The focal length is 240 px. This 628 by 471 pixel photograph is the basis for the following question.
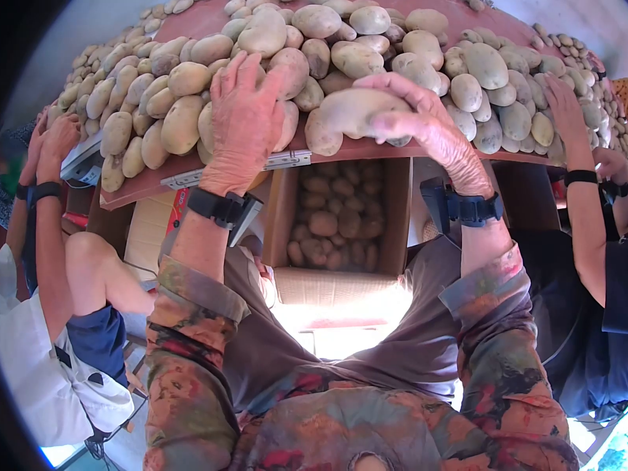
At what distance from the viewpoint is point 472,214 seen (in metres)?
0.215

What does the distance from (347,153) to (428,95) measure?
0.175 metres

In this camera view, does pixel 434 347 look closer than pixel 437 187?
No

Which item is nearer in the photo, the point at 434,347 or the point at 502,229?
the point at 502,229

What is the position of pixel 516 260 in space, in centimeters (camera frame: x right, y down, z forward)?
(22.7, 2.7, 20.1)

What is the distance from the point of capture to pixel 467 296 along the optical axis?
233mm

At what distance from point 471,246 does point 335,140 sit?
0.214 meters

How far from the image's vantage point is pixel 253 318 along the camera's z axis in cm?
30.4

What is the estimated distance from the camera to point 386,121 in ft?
0.637

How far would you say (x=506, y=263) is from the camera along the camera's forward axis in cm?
20.2

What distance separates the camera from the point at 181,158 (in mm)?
332

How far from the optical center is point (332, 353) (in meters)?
0.617

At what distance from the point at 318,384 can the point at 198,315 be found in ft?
0.661

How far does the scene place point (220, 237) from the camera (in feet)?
0.776

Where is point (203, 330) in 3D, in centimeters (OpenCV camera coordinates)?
(-11.9, 9.6, 22.1)

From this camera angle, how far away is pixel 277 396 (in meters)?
0.301

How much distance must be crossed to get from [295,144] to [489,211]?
0.271 metres

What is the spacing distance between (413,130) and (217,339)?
0.295 meters

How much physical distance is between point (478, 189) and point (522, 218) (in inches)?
23.32

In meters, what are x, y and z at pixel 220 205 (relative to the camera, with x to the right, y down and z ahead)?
(-0.091, -0.029, 0.220)
